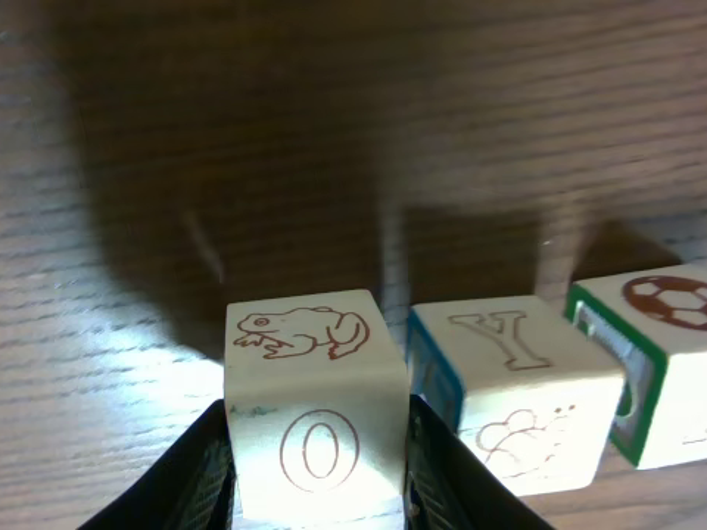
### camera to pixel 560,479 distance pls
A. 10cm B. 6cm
A

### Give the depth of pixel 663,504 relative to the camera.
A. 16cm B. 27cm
A

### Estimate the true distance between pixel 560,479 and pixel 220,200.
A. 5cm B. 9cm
B

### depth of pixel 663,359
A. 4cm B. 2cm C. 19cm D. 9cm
D

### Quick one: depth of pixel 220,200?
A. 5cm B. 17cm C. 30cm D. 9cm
D

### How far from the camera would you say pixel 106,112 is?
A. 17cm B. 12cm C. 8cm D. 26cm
C

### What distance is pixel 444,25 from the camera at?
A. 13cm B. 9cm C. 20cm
B

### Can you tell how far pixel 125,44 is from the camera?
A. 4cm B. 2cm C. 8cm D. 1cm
C

